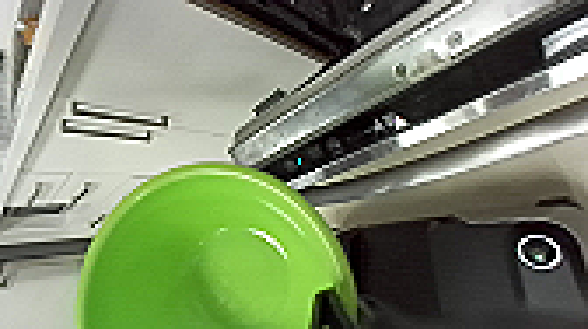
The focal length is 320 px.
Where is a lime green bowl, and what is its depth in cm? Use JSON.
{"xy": [215, 253], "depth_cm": 20.2}
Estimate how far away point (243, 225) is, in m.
0.20
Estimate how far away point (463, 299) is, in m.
0.57
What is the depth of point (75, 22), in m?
0.51
